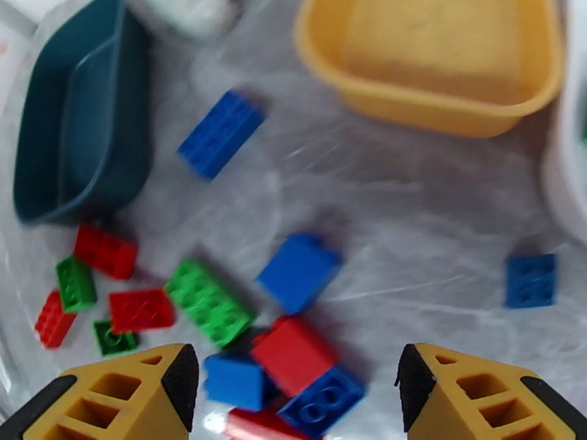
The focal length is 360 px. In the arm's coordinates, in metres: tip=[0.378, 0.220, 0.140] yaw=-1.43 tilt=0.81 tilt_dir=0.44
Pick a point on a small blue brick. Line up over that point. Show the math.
Small blue brick: pixel (529, 281)
Going straight down, the gripper lands at: (361, 321)
Offset right in the image: about 0.105 m
Offset up in the image: about 0.014 m
Image right, in the arm's axes = (cos(yaw), sin(yaw)) = (cos(-1.43), sin(-1.43)) = (0.140, -0.990)
Image up, in the arm's axes = (-sin(yaw), cos(yaw)) = (0.990, 0.140)
Move = offset right * image right + offset up * image up = 0.105 * (0.140, -0.990) + 0.014 * (0.990, 0.140) = (0.029, -0.102) m
New position = tip + move = (0.378, 0.220) + (0.029, -0.102) = (0.407, 0.118) m
Distance to move = sqrt(0.029^2 + (-0.102)^2) = 0.106 m
Lined up already (within 0.02 m)? 0.106 >= 0.02, so no
